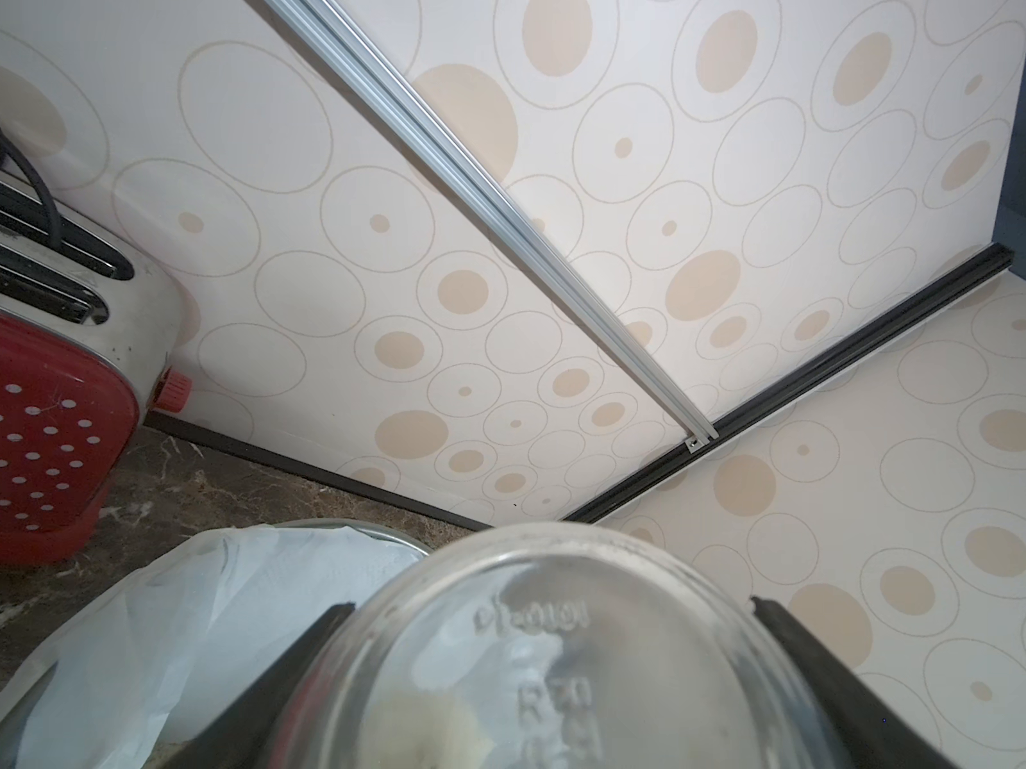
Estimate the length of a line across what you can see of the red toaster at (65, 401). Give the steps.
Real size ≈ 25.5 cm
Opposite edges: (65, 207), (65, 556)
Size in the image = 556 − 207 = 349 px
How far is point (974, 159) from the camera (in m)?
0.545
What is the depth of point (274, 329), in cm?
47.3
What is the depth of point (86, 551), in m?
0.368
